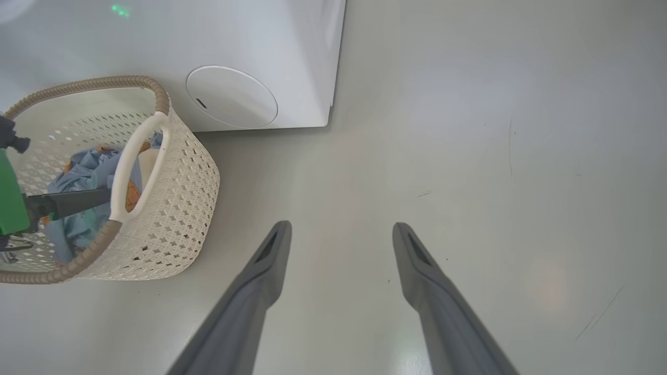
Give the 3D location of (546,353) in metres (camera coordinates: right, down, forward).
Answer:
(0.198, 0.157, 0.223)

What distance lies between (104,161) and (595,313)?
61.3cm

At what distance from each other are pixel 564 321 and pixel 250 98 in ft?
1.327

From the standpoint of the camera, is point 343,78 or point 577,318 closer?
point 577,318

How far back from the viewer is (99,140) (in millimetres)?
375

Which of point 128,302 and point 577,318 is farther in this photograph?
point 128,302

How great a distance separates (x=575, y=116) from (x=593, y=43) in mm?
142

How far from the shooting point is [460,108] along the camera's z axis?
340 millimetres

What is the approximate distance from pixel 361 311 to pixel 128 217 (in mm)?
234

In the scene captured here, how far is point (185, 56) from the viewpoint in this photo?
25.4cm

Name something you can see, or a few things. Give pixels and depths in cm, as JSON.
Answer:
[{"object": "grey floor", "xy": [468, 157], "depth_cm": 31.3}, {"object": "basket", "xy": [176, 219], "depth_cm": 26.6}, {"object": "washing machine", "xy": [292, 51], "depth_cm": 24.1}]

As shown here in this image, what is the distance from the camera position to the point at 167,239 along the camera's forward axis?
0.258 m

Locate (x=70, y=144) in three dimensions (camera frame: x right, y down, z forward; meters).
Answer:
(-0.394, -0.062, 0.362)

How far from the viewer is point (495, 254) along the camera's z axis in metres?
0.265

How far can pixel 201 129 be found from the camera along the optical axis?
377 mm

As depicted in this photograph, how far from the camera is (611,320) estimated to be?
22.2cm

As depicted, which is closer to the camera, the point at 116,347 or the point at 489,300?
the point at 489,300

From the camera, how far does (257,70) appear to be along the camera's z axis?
26.5 centimetres
